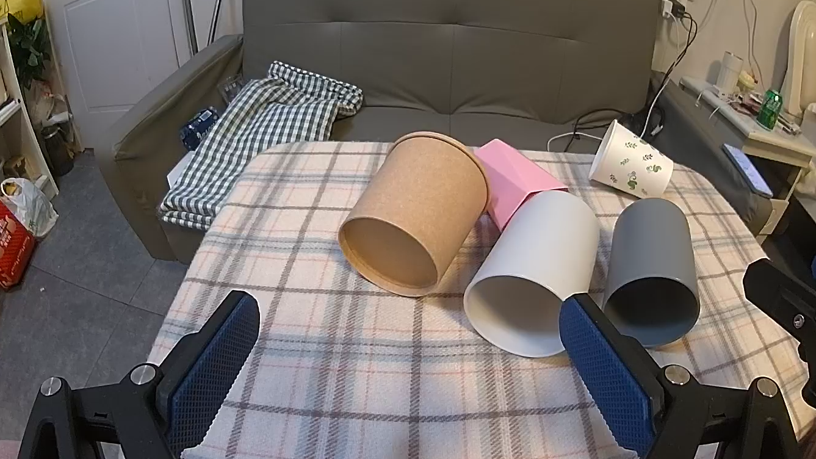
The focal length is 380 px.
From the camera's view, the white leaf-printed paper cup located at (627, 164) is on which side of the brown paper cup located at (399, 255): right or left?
right
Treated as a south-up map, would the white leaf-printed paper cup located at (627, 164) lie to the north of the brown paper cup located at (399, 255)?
no
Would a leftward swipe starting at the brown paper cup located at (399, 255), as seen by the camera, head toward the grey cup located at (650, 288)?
no
